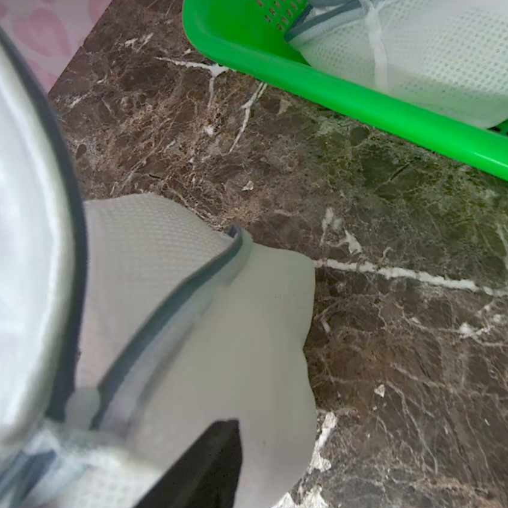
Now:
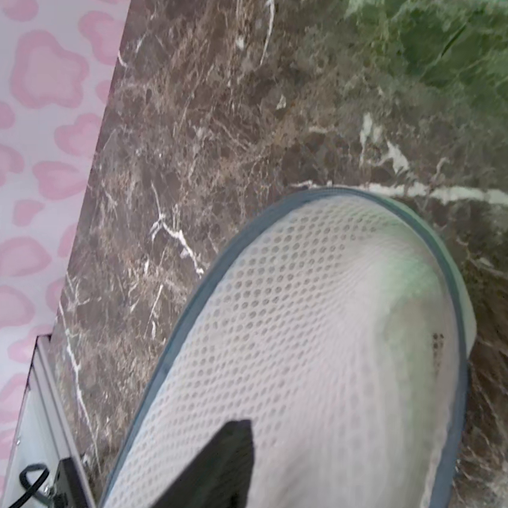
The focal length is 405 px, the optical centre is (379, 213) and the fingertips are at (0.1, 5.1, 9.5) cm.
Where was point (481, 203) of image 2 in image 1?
[414, 280]
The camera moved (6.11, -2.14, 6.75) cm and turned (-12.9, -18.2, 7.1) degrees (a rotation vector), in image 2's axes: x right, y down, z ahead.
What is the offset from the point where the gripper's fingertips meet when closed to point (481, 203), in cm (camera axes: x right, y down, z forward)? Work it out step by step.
Same point in image 1: (414, 280)
Lens distortion: small
Corrected for the turn = (414, 280) rotated by (12.9, 18.2, -7.1) degrees = (554, 176)
Shift in x = 554 - 481 = 73 px
Pixels from centre = 554 - 379 = 175 px
Depth = (focal length * move right - pixels from centre * move ahead) / shift = (405 * 6.11 - 175 * 6.75) / 73 = (2474.55 - 1181.25) / 73 = 1293.3 / 73 = 17.7 cm
Right of the camera = (x - centre x) * depth / focal length = (481 - 379) * 17.7 / 405 = 4.5 cm
Down from the camera = (y - centre y) * depth / focal length = (203 - 213) * 17.7 / 405 = -0.4 cm
Offset = (right, down, depth) - fingertips = (4.5, -0.4, 17.7) - (0.1, 5.1, 9.5) = (4.4, -5.5, 8.2) cm
Between the fingers? no
